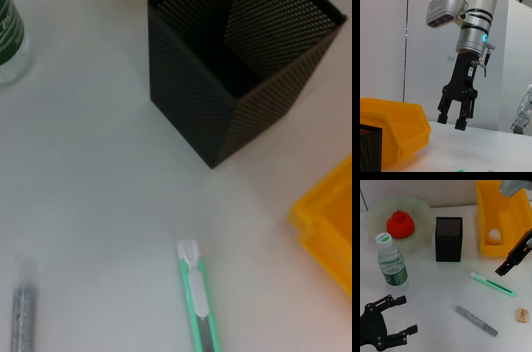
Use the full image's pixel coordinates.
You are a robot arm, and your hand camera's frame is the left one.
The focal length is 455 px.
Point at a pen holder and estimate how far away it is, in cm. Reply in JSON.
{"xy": [240, 73], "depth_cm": 32.8}
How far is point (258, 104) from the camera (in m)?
0.248
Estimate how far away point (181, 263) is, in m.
0.292
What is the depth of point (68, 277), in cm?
30.0
